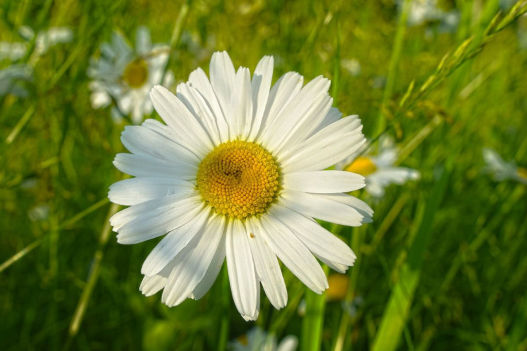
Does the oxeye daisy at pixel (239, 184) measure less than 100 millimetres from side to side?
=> yes
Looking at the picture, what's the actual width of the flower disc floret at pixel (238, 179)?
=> ~16 millimetres
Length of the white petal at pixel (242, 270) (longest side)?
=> ~19 millimetres
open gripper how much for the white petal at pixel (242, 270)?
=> ~5 millimetres
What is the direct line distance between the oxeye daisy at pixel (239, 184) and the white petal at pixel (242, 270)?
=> ~20 millimetres
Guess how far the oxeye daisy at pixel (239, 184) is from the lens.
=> ~144 millimetres
